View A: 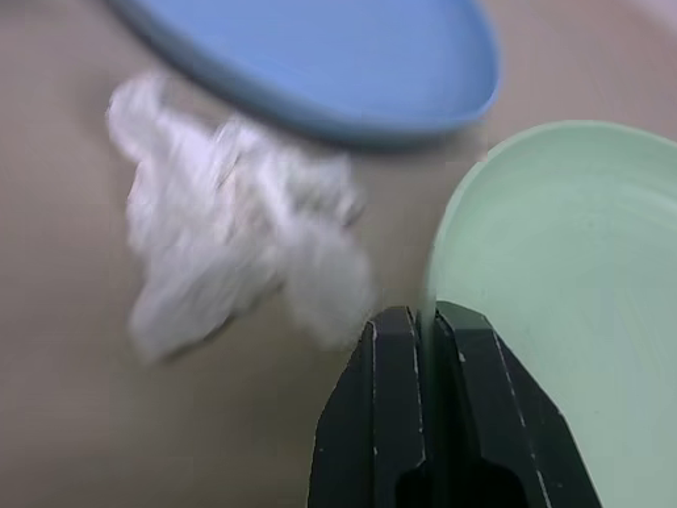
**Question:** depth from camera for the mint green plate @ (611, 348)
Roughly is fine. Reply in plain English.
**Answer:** The z-distance from the camera to the mint green plate @ (611, 348) is 14 cm.

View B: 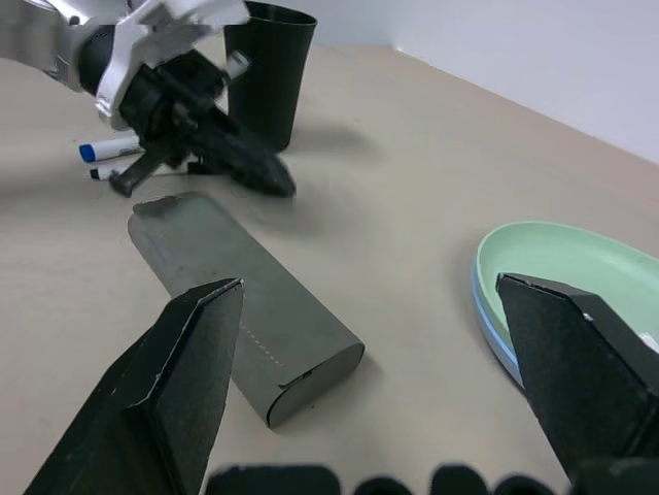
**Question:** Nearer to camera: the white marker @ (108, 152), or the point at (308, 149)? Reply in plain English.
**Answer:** For the white marker @ (108, 152) versus the point at (308, 149), closer to the camera is the white marker @ (108, 152).

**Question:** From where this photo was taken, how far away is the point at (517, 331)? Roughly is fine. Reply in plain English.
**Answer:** In this image, the depth of the point at (517, 331) is roughly 9 cm.

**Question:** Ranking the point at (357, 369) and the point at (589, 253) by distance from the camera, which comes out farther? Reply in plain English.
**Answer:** As for the point at (357, 369) and the point at (589, 253), the farther away is the point at (589, 253).

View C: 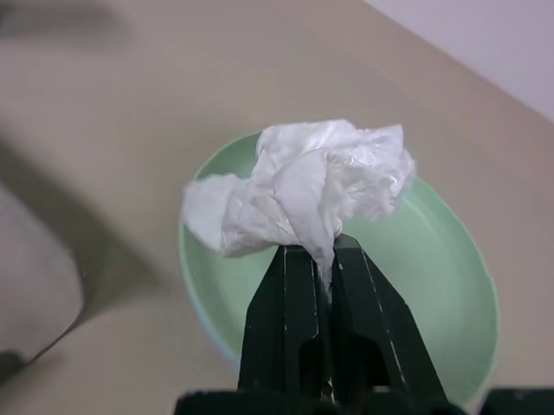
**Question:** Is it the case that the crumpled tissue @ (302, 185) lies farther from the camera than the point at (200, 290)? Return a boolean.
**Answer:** False

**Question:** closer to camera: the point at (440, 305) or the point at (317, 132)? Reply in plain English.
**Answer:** Depth-wise, of the point at (440, 305) and the point at (317, 132), the nearer is the point at (317, 132).

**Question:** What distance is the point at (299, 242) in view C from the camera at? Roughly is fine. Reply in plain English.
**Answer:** The distance from the camera to the point at (299, 242) in view C comes out to 8 cm.

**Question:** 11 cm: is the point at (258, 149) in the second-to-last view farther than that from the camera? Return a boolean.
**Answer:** True

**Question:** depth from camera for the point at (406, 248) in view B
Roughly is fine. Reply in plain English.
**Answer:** The point at (406, 248) in view B sits 30 cm from the camera.

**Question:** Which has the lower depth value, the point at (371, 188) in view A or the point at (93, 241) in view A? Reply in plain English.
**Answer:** Of the point at (371, 188) in view A and the point at (93, 241) in view A, nearest the camera position is the point at (93, 241) in view A.

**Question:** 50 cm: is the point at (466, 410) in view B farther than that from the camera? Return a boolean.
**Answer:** False

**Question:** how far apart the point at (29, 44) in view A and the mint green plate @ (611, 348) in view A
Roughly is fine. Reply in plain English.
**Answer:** A string stretched from the point at (29, 44) in view A to the mint green plate @ (611, 348) in view A would measure 19 cm.

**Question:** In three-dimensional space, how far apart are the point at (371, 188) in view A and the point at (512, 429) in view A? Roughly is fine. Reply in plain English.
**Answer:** The Euclidean distance from the point at (371, 188) in view A to the point at (512, 429) in view A measures 12 cm.

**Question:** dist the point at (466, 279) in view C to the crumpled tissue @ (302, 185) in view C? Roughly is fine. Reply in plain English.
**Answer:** The segment joining the point at (466, 279) in view C and the crumpled tissue @ (302, 185) in view C has a length of 21 cm.

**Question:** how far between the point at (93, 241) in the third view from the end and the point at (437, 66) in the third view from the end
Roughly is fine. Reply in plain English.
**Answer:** As the crow flies, the point at (93, 241) in the third view from the end to the point at (437, 66) in the third view from the end is 18 cm.

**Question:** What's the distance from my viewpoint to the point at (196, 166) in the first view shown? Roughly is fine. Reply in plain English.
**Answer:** Judging by eye, the point at (196, 166) in the first view shown is 14 cm from the camera.

